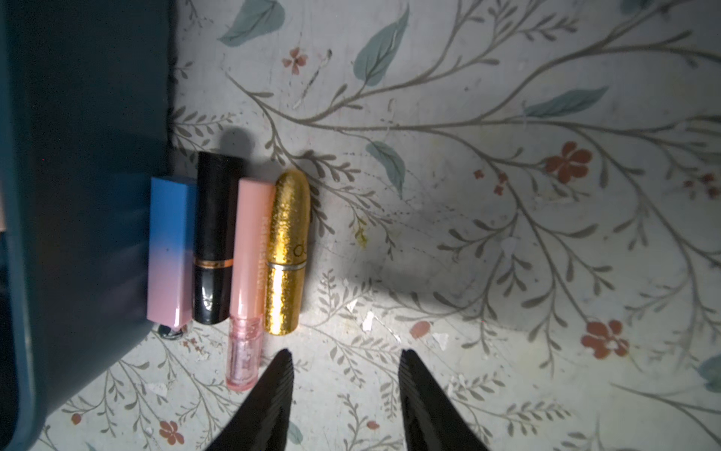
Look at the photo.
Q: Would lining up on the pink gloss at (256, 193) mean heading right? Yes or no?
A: No.
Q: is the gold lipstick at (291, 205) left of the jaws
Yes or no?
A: Yes.
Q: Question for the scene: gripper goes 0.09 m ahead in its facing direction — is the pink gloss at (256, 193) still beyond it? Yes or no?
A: No.
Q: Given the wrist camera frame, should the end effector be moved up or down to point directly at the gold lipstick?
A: up
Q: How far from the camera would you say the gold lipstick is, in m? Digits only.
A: 0.11
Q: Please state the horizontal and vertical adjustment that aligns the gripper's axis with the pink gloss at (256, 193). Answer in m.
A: left: 0.04 / up: 0.05
